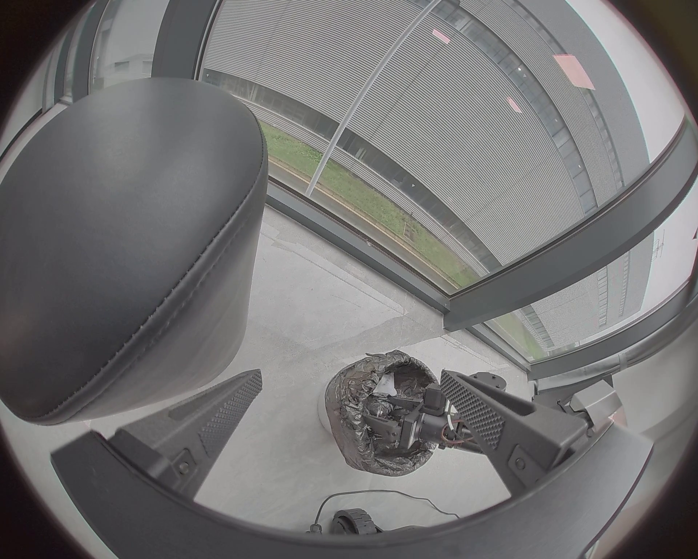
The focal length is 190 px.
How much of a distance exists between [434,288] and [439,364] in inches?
13.26

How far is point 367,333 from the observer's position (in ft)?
1.963

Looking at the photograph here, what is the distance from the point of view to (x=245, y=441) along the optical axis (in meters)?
0.312

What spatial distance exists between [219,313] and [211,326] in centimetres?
1.1

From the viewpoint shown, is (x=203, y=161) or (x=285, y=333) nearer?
(x=203, y=161)

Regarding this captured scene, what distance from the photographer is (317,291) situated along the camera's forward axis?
569 millimetres

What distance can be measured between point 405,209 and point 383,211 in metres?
0.077

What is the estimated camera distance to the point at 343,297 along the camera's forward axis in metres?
0.609

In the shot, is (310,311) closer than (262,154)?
No

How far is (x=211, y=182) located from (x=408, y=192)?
594 millimetres

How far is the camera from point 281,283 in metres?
0.521

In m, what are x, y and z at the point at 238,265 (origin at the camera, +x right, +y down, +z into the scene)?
(-0.069, -0.010, 0.107)

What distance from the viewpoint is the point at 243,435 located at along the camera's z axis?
31.6cm

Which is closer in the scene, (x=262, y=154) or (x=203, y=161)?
(x=203, y=161)

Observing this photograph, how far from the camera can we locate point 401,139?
17.03 inches

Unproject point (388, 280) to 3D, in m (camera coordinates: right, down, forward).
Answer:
(0.156, -0.003, 0.748)

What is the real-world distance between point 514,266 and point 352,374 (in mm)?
755

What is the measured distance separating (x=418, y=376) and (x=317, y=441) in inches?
12.15

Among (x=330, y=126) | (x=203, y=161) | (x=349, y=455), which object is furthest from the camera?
(x=330, y=126)

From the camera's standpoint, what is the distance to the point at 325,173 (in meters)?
0.570

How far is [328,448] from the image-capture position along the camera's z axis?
1.280 feet

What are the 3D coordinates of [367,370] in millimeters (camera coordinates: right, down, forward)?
(31, 151, 301)

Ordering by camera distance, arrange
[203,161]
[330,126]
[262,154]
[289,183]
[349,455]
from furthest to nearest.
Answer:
[289,183], [330,126], [349,455], [262,154], [203,161]
